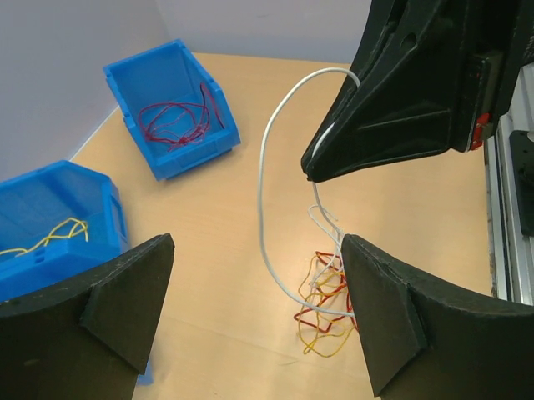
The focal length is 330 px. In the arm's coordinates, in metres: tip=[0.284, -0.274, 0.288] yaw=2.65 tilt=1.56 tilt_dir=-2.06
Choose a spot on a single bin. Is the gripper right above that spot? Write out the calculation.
Single bin: pixel (196, 154)
Going straight down, the gripper lands at: (296, 371)
Offset right in the picture: about -0.142 m
Offset up in the picture: about 0.311 m
Picture right, in the arm's axes = (cos(yaw), sin(yaw)) = (cos(2.65), sin(2.65)) = (-0.882, 0.472)
Picture up, in the arm's axes = (-sin(yaw), cos(yaw)) = (-0.472, -0.882)
Move = offset right * picture right + offset up * picture up = -0.142 * (-0.882, 0.472) + 0.311 * (-0.472, -0.882) = (-0.022, -0.341) m
Target = tip + move = (0.284, -0.274) + (-0.022, -0.341) = (0.262, -0.615) m
Length of the move = sqrt((-0.022)^2 + (-0.341)^2) = 0.342 m
Lined up (within 0.02 m)? 0.342 >= 0.02, so no
